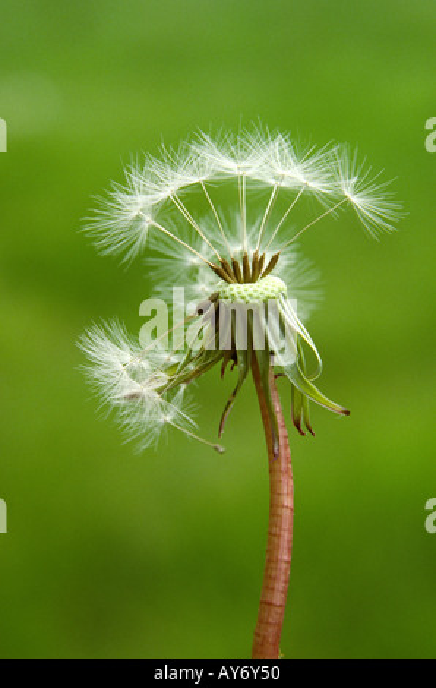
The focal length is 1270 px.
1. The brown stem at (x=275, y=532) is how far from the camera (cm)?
16.5 cm
